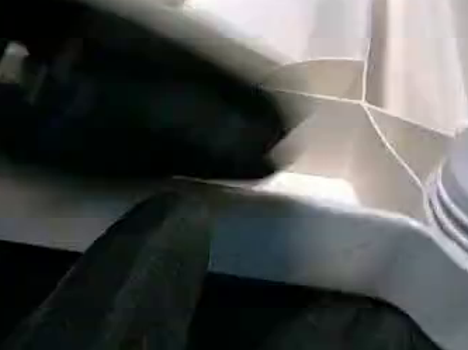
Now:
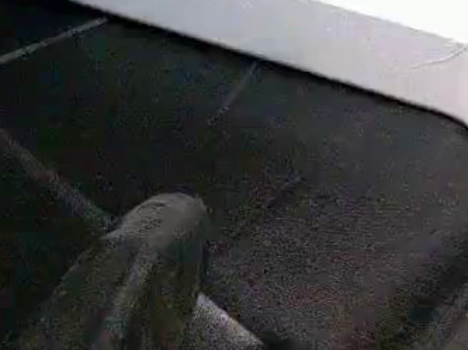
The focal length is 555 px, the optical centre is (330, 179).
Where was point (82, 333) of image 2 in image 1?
on the gripper
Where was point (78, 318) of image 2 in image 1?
on the gripper
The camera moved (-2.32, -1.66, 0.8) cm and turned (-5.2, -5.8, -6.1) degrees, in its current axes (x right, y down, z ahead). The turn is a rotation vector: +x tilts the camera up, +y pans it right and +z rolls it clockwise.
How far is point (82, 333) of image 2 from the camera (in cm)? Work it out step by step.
Same point in image 1: it moves with the camera, so can't triangulate
Depth: about 6.1 cm
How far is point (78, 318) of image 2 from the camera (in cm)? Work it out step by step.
Same point in image 1: it moves with the camera, so can't triangulate
Depth: about 6.3 cm
